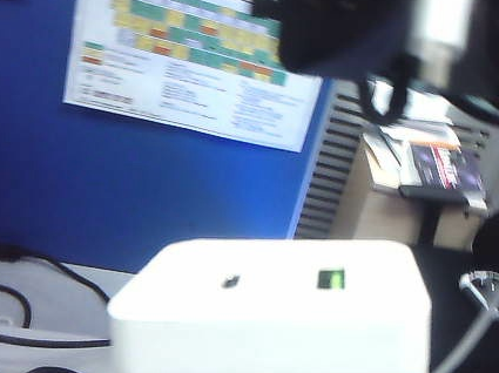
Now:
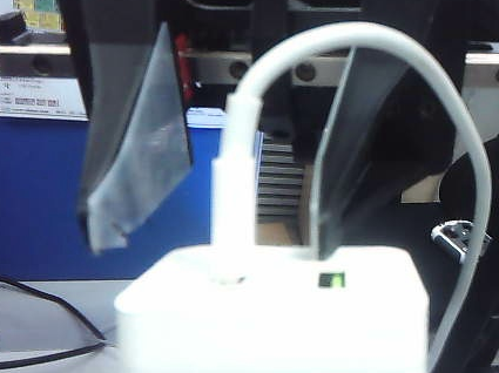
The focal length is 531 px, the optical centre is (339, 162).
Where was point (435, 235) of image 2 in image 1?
[463, 285]
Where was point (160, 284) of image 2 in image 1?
on the gripper
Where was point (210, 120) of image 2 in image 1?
[268, 139]
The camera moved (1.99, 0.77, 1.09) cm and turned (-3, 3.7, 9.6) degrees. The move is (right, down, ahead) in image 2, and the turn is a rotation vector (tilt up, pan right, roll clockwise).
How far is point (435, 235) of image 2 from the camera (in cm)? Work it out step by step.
Match in image 1: (463, 285)
Lens distortion: small
Without the rotation = (463, 285) rotated by (3, -3.7, -9.6) degrees = (442, 236)
Shift in x = 442 - 435 = 7 px, too small to triangulate
Estimated depth ≈ 149.3 cm
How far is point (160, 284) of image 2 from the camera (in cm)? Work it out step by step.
Match in image 1: it moves with the camera, so can't triangulate
Estimated depth ≈ 7.6 cm
